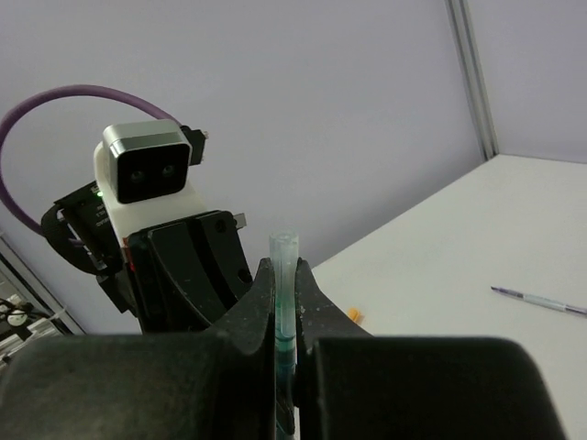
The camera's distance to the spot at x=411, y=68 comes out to 78.5 cm.
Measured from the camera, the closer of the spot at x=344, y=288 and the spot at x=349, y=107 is the spot at x=344, y=288.
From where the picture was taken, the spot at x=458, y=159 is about 89.3 cm away.
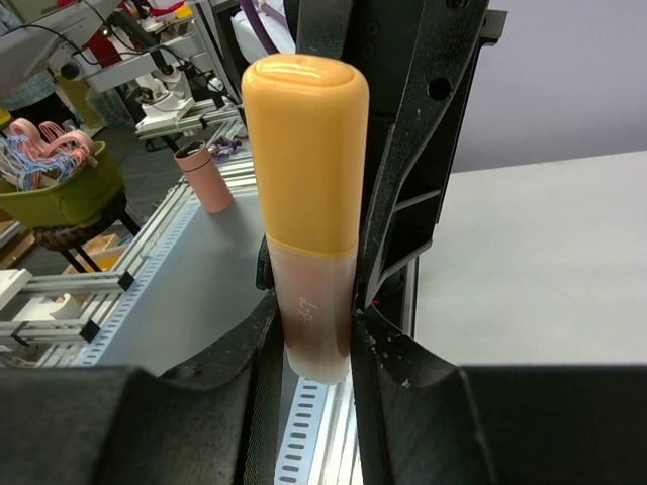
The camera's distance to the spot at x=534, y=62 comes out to 59.1 cm.
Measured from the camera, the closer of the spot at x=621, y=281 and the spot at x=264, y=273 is the spot at x=264, y=273.
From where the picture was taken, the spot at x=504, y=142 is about 69.0 cm away.
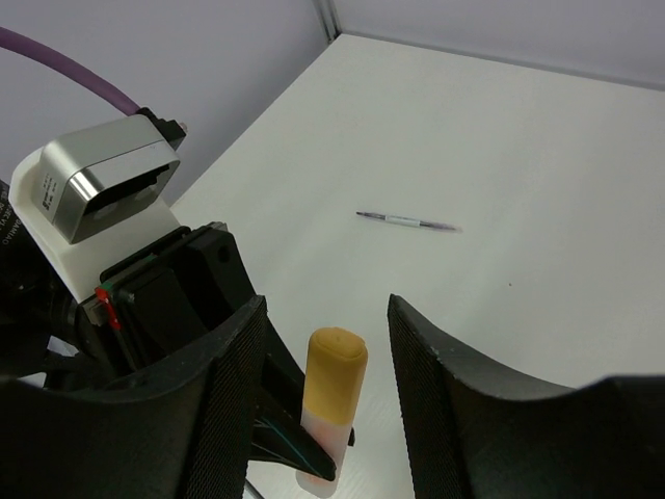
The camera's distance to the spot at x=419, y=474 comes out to 9.5 cm.
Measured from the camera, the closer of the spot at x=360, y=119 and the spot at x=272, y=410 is the spot at x=272, y=410.
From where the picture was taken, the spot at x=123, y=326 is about 16.5 cm away.
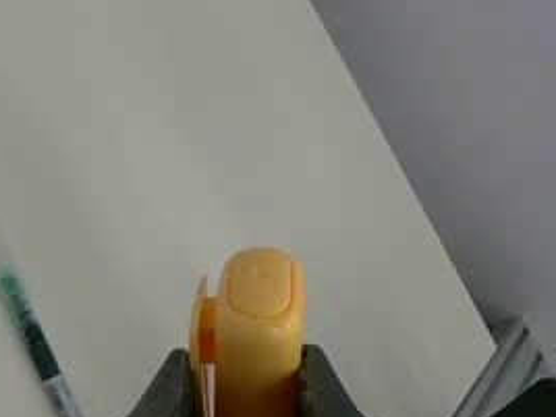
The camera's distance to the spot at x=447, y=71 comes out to 77.0 cm.
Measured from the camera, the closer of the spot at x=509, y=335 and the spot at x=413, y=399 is the spot at x=413, y=399.
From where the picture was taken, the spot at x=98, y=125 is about 47.8 cm away.
